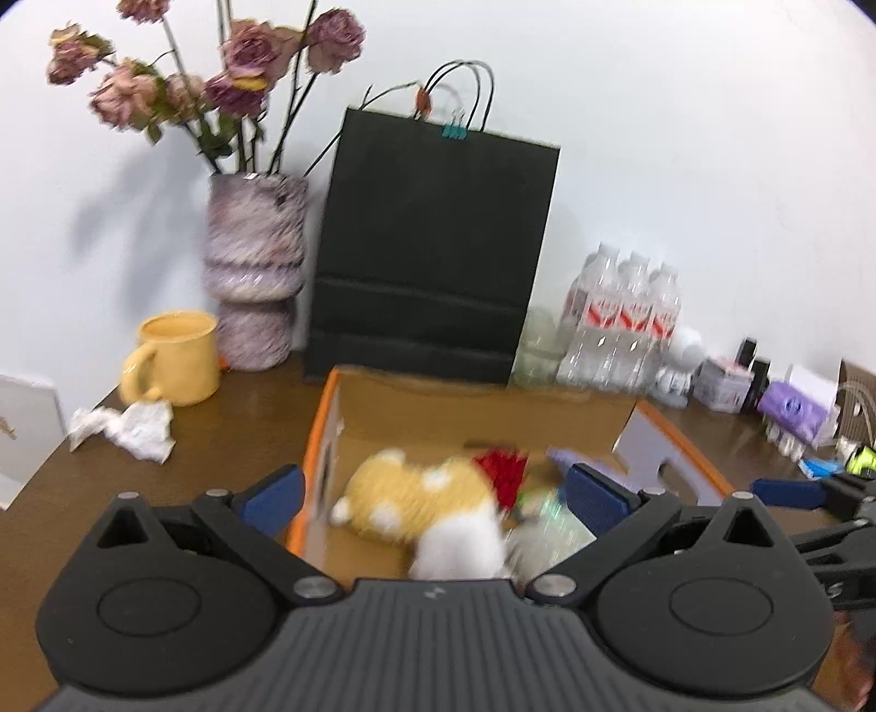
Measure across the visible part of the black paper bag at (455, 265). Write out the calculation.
True size ≈ 25.2 cm
Edge pixels: (319, 238), (533, 281)
Size in pixels = sqrt((533 - 319)^2 + (281 - 238)^2) = 218 px
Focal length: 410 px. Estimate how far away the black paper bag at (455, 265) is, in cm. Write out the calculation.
Distance = focal length * true size / size in pixels = 410 * 25.2 / 218 = 47.4 cm
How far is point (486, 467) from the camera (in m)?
0.313
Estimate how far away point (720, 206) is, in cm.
56.7
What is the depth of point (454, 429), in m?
0.402
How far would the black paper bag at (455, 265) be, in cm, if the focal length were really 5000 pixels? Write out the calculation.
Distance = focal length * true size / size in pixels = 5000 * 25.2 / 218 = 578.0 cm
